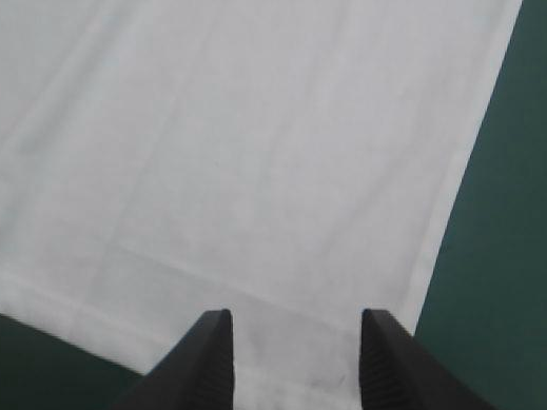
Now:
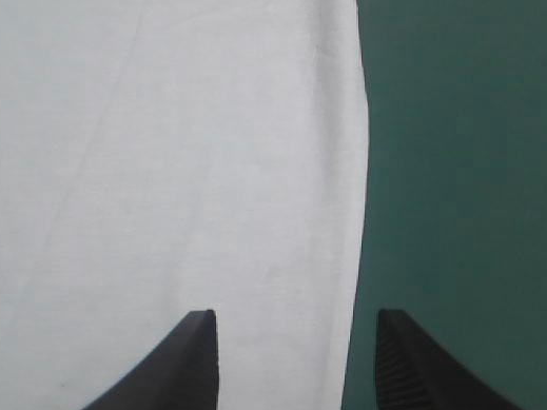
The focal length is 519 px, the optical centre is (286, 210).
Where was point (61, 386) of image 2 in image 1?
[189, 256]
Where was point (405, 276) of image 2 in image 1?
[517, 206]
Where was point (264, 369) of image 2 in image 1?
[368, 272]
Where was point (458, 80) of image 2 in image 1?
out of view
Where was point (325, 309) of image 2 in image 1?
[432, 226]
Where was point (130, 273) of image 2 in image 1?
[252, 165]
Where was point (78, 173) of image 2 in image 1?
[207, 59]
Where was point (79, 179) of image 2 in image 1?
[208, 65]
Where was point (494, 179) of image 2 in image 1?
out of view
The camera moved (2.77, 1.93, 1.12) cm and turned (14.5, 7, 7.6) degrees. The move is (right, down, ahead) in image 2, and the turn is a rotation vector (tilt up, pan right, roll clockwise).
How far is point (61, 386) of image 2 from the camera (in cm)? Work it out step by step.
In image 1: (189, 256)
Lens distortion: small
Without the rotation = (189, 256) rotated by (-14.5, -7, -7.6) degrees = (130, 417)
Disparity in x = 130 - 61 = 69 px
Pixels from centre = 130 - 286 = -156 px
Depth = (focal length · move right - pixels from centre · move ahead) / disparity = (519 · 2.77 - (-156) · 1.12) / 69 = (1437.63 - (-174.72)) / 69 = 1612.35 / 69 = 23.4 cm
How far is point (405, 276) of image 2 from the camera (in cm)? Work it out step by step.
In image 1: (517, 206)
Lens distortion: small
Without the rotation = (517, 206) rotated by (-14.5, -7, -7.6) degrees = (455, 311)
Disparity in x = 455 - 405 = 50 px
Pixels from centre = 455 - 286 = 169 px
Depth = (focal length · move right - pixels from centre · move ahead) / disparity = (519 · 2.77 - 169 · 1.12) / 50 = (1437.63 - 189.28) / 50 = 1248.35 / 50 = 25.0 cm
